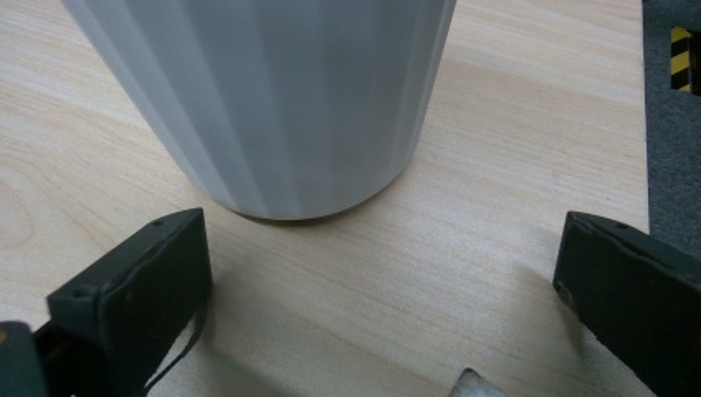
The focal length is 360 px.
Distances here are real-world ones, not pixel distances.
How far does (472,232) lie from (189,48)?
8.7 cm

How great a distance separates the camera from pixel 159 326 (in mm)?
65

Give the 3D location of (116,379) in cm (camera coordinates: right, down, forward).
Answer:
(-3.6, 2.8, 5.4)

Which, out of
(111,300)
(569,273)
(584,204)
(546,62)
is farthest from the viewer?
(546,62)

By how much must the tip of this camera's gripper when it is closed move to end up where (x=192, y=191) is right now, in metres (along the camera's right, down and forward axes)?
(-0.059, -0.009, 0.003)

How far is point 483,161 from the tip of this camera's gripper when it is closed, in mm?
42

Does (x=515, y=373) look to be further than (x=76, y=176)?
No

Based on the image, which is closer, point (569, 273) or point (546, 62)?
point (569, 273)

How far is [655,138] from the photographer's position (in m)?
0.891

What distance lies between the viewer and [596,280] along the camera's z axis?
7.3 cm

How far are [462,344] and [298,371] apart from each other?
0.041 meters

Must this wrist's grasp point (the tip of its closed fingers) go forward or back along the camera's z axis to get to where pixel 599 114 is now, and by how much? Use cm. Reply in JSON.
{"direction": "forward", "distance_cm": 2.0}

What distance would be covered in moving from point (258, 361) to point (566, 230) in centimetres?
7.9

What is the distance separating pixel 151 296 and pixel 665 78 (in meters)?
1.374

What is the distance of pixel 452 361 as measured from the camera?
8.8 cm

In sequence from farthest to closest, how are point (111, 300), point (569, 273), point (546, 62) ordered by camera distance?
point (546, 62) > point (569, 273) > point (111, 300)

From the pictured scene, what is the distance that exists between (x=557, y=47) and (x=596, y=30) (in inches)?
0.94

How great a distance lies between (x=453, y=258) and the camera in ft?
0.337

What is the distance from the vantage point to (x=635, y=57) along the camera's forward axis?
150mm

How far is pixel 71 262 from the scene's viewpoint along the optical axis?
0.102m

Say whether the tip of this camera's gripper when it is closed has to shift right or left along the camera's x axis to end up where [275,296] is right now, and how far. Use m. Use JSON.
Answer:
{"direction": "left", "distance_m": 0.029}

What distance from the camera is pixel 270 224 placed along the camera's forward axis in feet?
0.356

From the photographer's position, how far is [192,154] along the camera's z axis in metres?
0.082

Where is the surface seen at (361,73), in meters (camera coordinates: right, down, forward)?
(0.002, -0.022, 0.064)

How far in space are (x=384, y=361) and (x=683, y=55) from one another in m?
1.461

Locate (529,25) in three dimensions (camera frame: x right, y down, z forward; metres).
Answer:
(0.082, -0.078, 0.162)

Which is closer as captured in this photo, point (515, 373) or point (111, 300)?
point (111, 300)
